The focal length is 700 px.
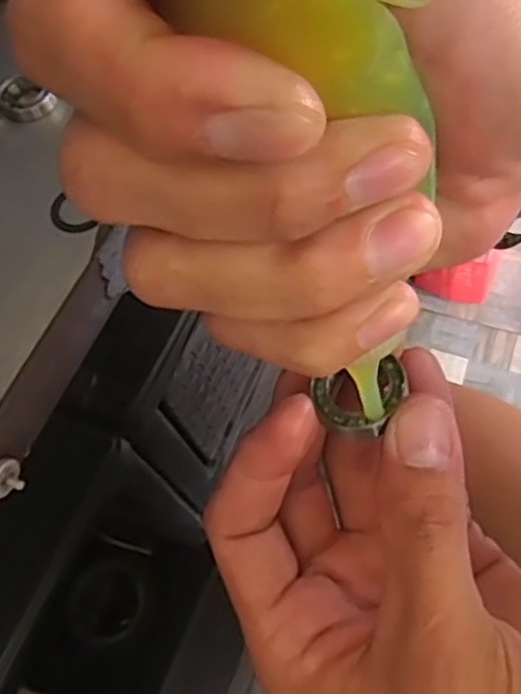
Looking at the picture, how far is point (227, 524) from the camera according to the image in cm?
21.8

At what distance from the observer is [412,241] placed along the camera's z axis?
4.90 inches

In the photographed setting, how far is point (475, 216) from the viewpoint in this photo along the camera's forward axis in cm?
15.1

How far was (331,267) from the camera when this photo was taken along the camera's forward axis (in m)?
0.121

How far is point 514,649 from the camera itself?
19.2cm

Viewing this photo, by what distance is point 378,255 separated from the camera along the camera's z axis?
0.405 feet

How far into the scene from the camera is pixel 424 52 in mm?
110

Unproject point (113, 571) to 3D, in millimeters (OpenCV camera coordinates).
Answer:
(-84, 127, 452)

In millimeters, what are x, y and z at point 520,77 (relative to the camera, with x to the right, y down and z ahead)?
(46, -47, 115)

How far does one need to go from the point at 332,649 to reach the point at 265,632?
0.019 meters

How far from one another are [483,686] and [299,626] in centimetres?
5.4

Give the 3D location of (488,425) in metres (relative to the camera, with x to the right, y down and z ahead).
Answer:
(0.202, 0.066, 0.624)

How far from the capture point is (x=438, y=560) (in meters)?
0.185

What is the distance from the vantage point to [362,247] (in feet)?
0.402
